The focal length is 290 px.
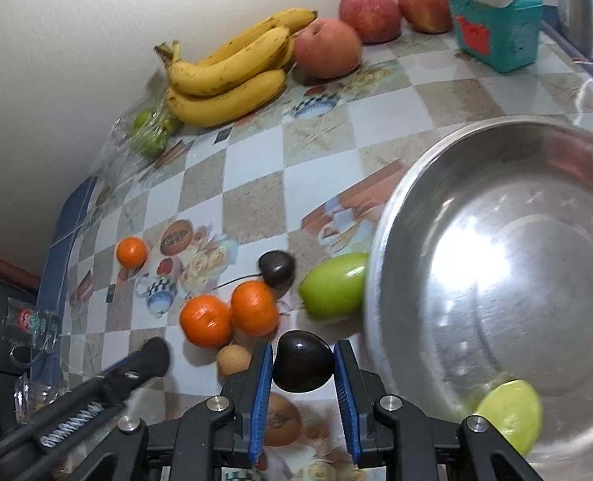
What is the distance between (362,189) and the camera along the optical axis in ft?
0.688

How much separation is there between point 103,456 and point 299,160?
9.50 inches

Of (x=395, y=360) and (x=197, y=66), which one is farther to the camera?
(x=197, y=66)

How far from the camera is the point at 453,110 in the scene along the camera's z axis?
0.201m

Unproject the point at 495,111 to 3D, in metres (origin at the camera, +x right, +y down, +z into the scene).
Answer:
(0.162, -0.112, 0.184)

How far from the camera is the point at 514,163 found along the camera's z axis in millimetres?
155

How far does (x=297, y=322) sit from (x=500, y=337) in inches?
5.21

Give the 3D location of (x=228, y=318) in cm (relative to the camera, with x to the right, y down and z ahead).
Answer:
(-4.9, 5.5, 19.9)

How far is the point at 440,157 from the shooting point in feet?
0.522

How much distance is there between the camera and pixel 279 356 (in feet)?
0.381

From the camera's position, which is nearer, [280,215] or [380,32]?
[280,215]

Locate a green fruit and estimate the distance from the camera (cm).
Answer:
(334, 286), 15.6 cm

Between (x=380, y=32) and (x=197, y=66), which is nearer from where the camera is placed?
(x=380, y=32)

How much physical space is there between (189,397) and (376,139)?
0.860 ft

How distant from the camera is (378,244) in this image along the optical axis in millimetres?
155

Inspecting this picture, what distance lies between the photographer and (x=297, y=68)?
1.073ft

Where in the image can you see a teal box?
(494,26)

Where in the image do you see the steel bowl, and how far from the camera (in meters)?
(377,256), 0.152 meters

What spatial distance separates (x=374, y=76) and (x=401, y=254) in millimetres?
202

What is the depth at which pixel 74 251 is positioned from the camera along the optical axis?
1.381 ft
